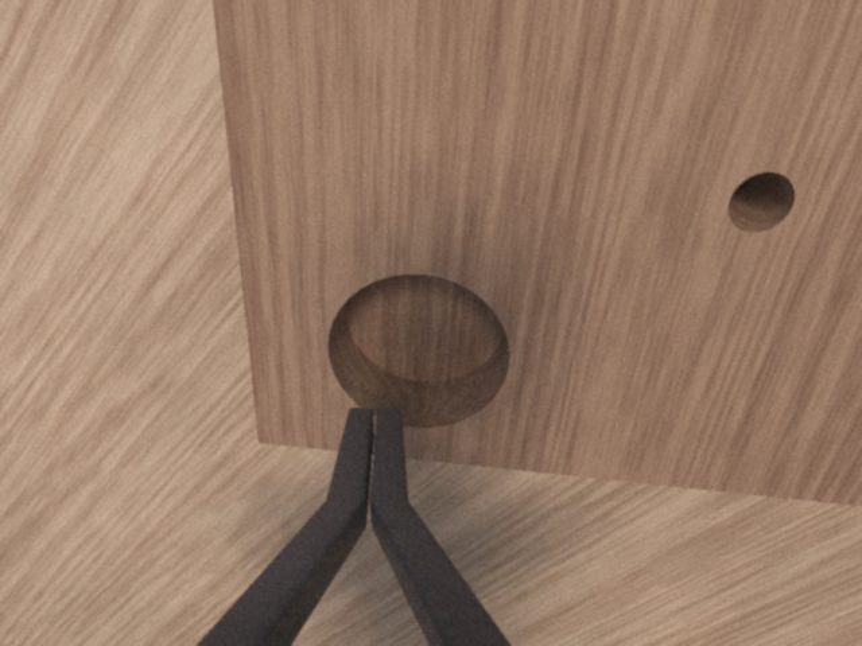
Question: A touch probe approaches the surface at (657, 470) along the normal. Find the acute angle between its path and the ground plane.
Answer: 90 deg.

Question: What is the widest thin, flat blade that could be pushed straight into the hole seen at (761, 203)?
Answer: 1.3 cm.

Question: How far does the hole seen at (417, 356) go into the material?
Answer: 2.2 cm.

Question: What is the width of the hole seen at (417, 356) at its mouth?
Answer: 4.7 cm.

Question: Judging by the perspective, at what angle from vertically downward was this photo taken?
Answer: 30 deg.

